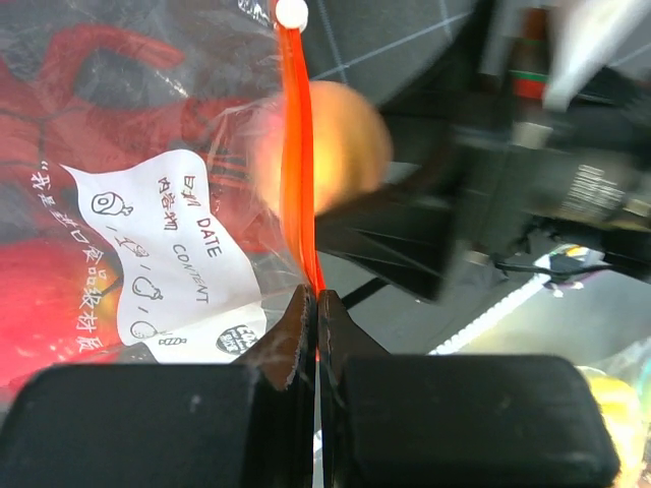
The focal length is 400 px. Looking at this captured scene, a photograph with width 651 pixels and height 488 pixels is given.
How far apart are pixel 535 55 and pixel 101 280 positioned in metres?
0.24

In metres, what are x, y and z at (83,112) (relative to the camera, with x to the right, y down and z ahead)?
(-0.133, -0.074, 0.217)

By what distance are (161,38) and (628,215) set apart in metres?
0.25

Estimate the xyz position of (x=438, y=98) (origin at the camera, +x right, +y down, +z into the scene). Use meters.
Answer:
(0.059, -0.078, 0.209)

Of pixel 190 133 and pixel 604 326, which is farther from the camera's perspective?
pixel 604 326

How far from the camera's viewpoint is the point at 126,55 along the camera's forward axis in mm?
223

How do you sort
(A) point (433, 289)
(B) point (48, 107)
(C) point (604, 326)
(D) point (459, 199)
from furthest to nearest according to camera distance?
(C) point (604, 326) > (B) point (48, 107) > (A) point (433, 289) > (D) point (459, 199)

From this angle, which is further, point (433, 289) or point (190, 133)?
point (190, 133)

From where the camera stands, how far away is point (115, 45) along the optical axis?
0.723 feet

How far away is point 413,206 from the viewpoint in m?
0.15

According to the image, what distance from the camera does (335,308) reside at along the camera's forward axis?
11.7 cm

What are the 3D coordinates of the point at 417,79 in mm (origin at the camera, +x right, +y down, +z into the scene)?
(47, -87, 207)

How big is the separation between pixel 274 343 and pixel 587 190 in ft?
0.45

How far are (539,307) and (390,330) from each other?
226 mm

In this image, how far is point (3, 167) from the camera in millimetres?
208

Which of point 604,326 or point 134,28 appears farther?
point 604,326

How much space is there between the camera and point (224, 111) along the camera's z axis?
0.24 m

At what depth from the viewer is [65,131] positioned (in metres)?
0.21

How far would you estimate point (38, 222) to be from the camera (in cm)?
21.9

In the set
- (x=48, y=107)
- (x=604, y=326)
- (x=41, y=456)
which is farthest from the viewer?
(x=604, y=326)

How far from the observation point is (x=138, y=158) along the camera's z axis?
223 mm

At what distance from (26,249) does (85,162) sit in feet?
0.19
